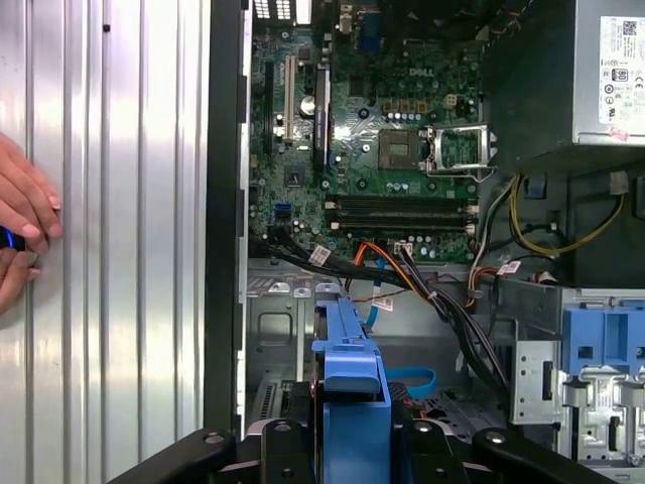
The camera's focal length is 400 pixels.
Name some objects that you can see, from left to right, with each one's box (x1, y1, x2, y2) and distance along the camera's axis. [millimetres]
1. green computer motherboard: [249, 18, 481, 263]; 423 mm
2. black cable bundle: [250, 228, 510, 407]; 381 mm
3. blue plastic drive bracket: [312, 284, 391, 484]; 120 mm
4. gray power supply unit: [484, 0, 645, 173]; 297 mm
5. blue plastic drive bracket: [562, 302, 645, 376]; 282 mm

